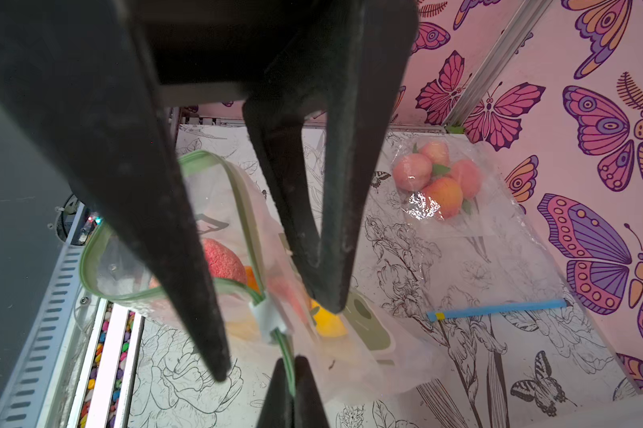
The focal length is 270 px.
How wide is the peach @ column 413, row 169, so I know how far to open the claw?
2.7 in
